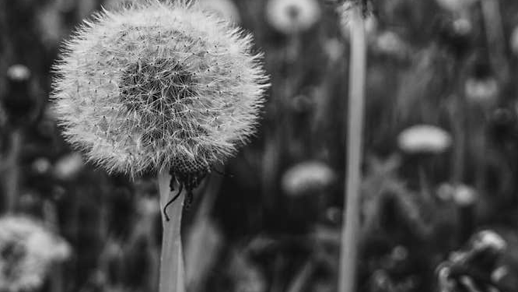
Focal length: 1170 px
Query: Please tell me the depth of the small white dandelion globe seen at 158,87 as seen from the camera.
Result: 0.275 meters
